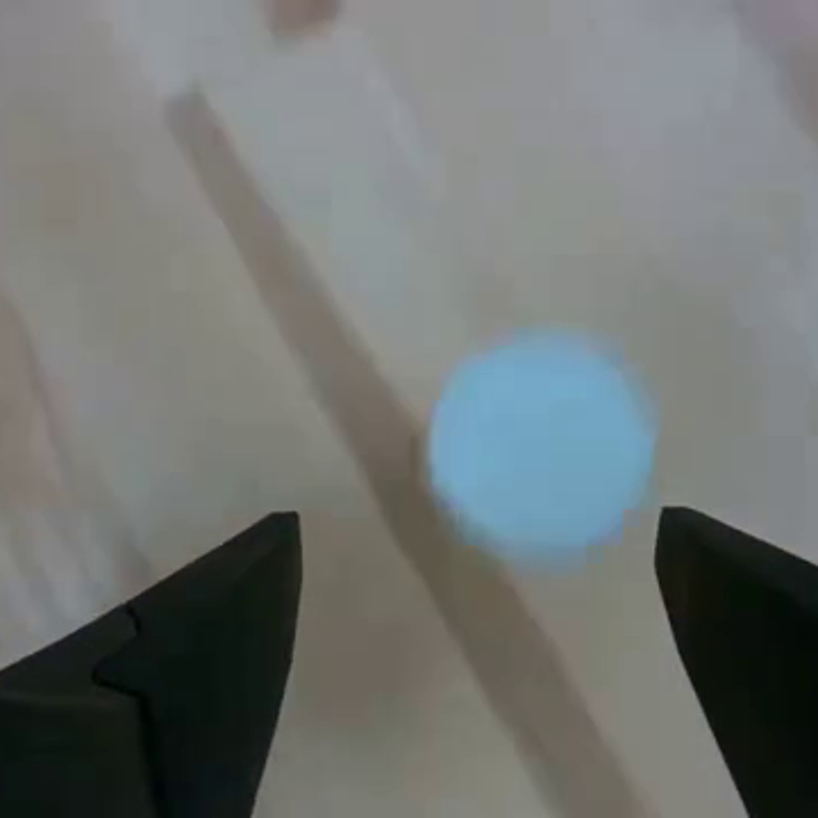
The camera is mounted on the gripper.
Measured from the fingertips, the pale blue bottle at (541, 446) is 2.7 cm away.
